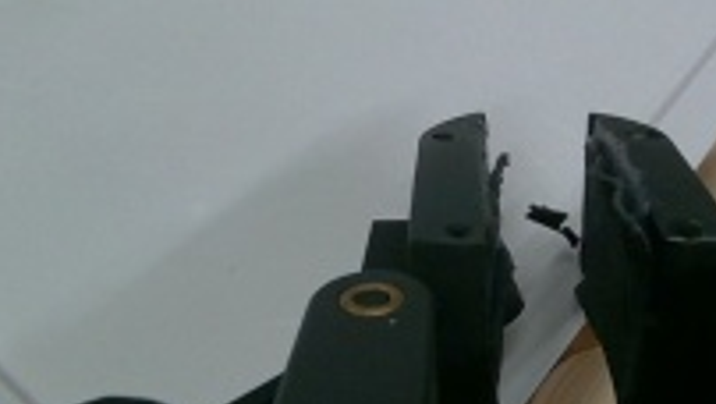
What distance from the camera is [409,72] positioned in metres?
0.13

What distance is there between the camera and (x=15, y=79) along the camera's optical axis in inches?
4.88

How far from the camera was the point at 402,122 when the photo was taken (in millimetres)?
112

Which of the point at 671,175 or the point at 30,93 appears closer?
the point at 671,175

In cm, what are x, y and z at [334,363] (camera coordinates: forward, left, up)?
(6.6, 0.2, -1.3)

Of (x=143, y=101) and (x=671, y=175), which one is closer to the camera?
(x=671, y=175)

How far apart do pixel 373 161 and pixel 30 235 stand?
1.96 inches

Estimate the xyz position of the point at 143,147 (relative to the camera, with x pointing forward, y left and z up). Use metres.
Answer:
(0.122, 0.032, 0.008)

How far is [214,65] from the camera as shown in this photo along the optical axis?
0.418ft

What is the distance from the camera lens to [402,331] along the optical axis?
0.227 ft

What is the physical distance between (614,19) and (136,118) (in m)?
0.08

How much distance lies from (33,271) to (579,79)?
8.7cm

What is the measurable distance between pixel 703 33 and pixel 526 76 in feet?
0.12

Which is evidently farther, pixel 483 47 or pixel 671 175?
pixel 483 47

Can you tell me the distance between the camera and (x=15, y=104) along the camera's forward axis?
123mm

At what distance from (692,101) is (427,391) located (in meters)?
0.08

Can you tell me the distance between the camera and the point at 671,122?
0.11 meters

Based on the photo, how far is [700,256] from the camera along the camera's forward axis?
7.4cm

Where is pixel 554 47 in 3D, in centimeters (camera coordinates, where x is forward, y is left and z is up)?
(12.9, -3.4, 2.7)

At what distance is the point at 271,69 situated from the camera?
12.8 centimetres

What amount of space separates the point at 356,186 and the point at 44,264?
0.04 m
